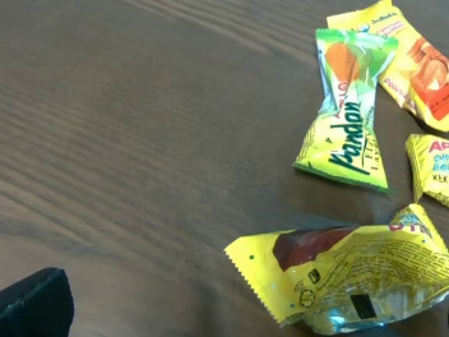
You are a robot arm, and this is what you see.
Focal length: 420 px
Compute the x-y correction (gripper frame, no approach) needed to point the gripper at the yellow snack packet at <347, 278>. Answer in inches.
Right 1.6 inches; down 2.4 inches
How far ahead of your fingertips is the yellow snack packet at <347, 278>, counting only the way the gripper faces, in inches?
2.6 inches
